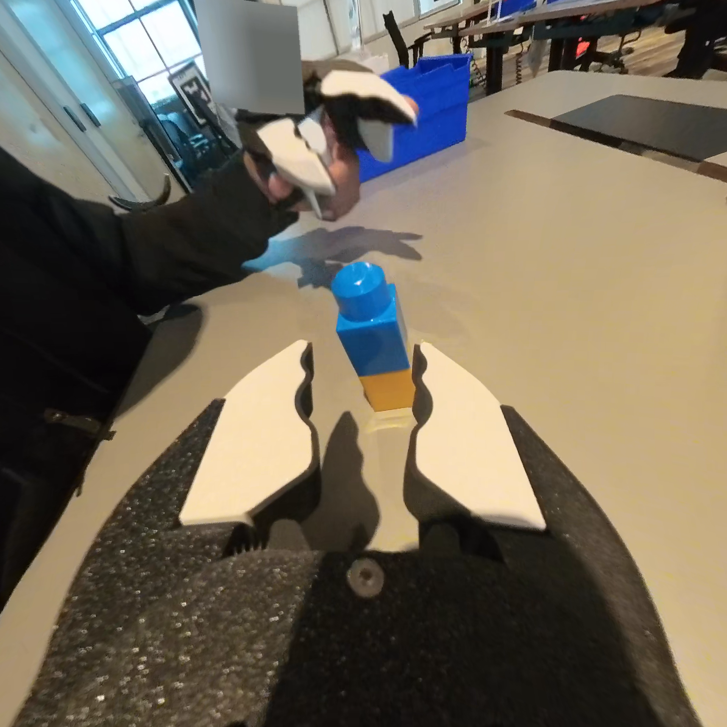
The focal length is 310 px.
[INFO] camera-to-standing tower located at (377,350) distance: 15.7 cm.
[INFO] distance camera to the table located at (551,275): 24.4 cm.
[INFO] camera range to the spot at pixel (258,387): 9.4 cm.
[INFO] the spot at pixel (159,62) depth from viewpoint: 432.9 cm.
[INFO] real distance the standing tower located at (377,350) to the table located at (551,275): 17.9 cm.
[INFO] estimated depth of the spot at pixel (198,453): 7.3 cm.
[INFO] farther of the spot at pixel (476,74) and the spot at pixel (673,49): The spot at pixel (476,74).
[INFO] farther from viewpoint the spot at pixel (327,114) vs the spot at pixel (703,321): The spot at pixel (327,114).
